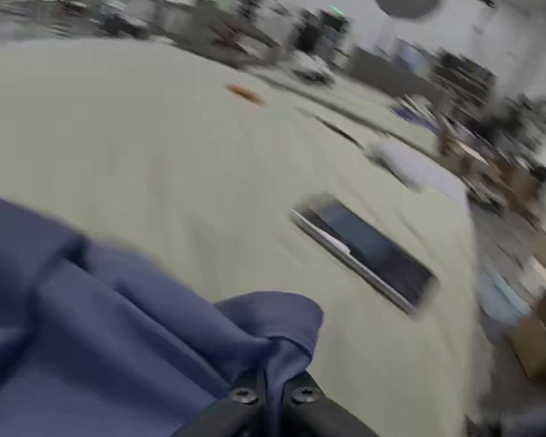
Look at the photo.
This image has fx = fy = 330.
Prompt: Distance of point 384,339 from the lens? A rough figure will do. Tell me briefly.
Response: Somewhere near 21 centimeters.

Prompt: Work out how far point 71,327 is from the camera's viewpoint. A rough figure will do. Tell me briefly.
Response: Estimated at 11 centimeters.

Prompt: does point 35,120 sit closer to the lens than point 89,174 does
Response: No.

